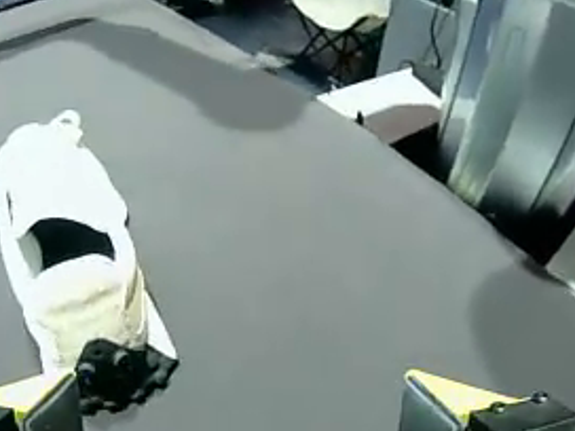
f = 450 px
Range to pixel [45, 322] (cm)? Round it. Tell me briefly. Answer: From the lens, pixel [45, 322] is about 19cm away.
For pixel [184, 216] and pixel [432, 423], which is farther from the camera? Tell me briefly. Answer: When pixel [184, 216] and pixel [432, 423] are compared by camera distance, the farther is pixel [184, 216].
Given 57cm, is pixel [130, 167] nearer the camera than that? (Y/N) Answer: Y
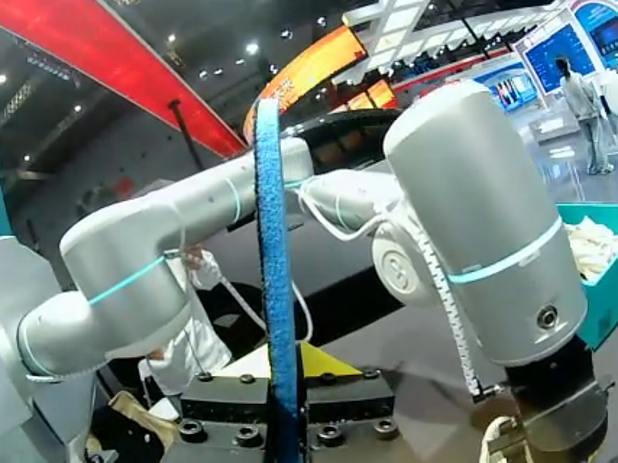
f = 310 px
Range to pixel [84, 93] (cm)? Round it. Tell me briefly. Answer: From the lens, pixel [84, 93] is about 457cm away.
For pixel [164, 42] and pixel [138, 326], which is farther from the camera? Tell me briefly. Answer: When pixel [164, 42] and pixel [138, 326] are compared by camera distance, the farther is pixel [164, 42].
Given 360cm, is pixel [368, 152] nearer the camera than that? (Y/N) Answer: Y
